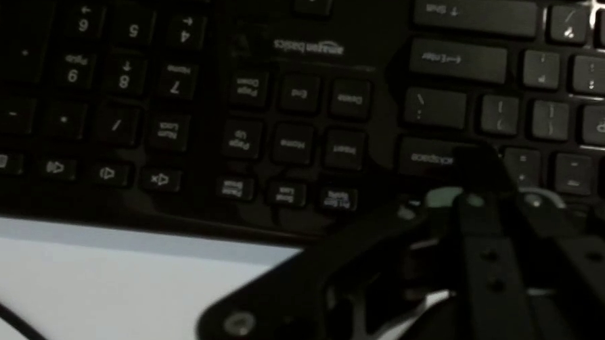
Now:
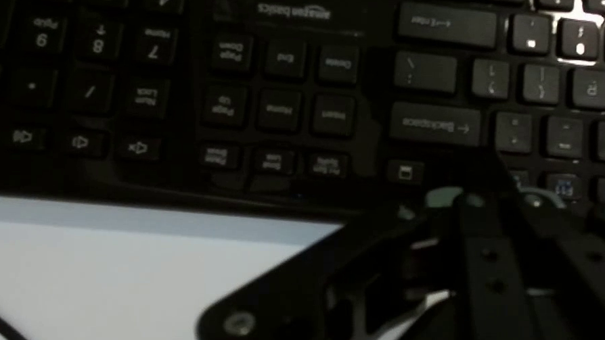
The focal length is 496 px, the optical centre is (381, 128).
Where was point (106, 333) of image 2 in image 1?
out of view
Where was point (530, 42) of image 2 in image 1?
[541, 78]
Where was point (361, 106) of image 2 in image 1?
[371, 141]
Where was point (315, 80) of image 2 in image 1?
[327, 115]
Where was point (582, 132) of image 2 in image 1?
[591, 169]
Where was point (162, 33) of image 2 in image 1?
[183, 69]
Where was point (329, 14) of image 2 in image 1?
[342, 50]
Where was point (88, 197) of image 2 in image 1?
[114, 224]
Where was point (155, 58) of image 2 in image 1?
[176, 93]
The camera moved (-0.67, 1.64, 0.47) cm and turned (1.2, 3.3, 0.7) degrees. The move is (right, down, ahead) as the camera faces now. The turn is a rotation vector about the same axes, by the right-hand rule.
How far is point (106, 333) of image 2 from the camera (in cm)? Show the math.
In image 1: out of view, so can't triangulate
Depth ≈ 18.6 cm
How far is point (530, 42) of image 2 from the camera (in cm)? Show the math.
In image 1: (541, 78)
Lens distortion: small
With the camera's turn undone = (541, 78) rotated by (-1.2, -3.3, -0.7) degrees = (509, 87)
Shift in y = 87 − 42 = 45 px
Pixels from centre = 87 − 128 = -41 px
Depth = (focal length × move down − pixels from centre × move ahead) / shift = (496 × 1.64 − (-41) × 0.47) / 45 = (813.44 − (-19.27)) / 45 = 832.71 / 45 = 18.5 cm
